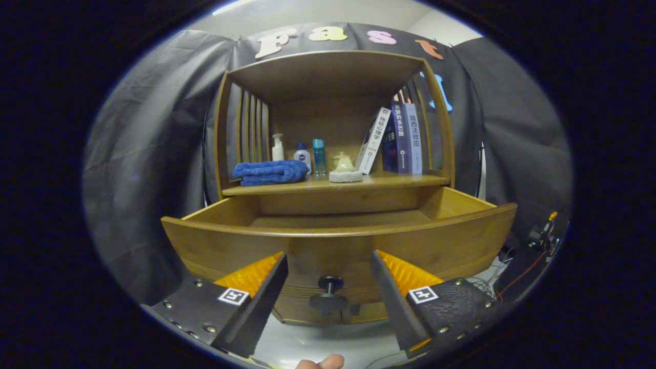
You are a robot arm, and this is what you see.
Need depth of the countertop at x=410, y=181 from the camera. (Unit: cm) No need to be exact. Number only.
33
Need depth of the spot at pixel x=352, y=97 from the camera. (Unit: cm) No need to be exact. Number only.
60
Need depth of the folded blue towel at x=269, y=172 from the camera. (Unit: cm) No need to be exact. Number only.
37
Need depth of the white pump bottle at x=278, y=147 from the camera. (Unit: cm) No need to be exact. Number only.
59
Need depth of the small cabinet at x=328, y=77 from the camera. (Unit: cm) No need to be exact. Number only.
41
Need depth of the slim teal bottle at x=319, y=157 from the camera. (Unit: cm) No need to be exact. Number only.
58
